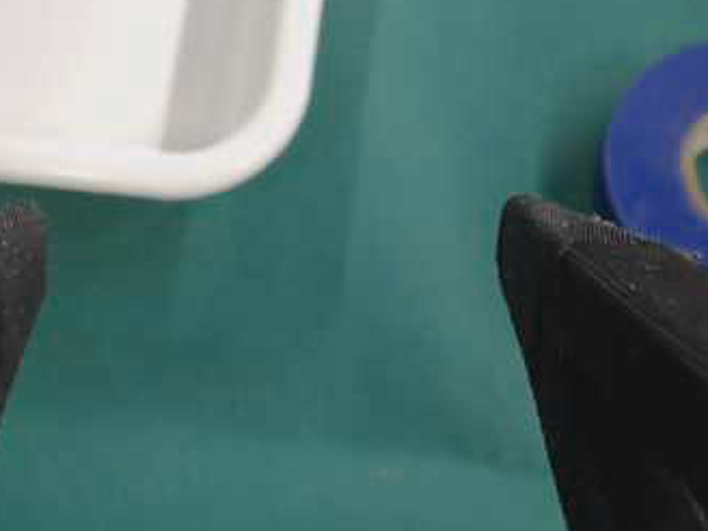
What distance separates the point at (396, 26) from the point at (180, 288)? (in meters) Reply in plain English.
Roughly 0.095 meters in a straight line.

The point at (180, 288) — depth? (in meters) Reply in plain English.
I'd say 0.350 meters.

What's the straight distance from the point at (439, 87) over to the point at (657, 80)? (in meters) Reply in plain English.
roughly 0.057 meters

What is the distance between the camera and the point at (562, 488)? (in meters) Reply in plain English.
Its depth is about 0.149 meters.

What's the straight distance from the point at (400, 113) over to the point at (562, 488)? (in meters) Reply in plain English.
Somewhere around 0.228 meters.

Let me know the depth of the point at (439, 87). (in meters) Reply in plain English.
It's 0.370 meters away.

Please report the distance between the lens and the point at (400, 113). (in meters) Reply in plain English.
Maybe 0.368 meters.

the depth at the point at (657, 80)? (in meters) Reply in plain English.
It's roughly 0.353 meters from the lens.

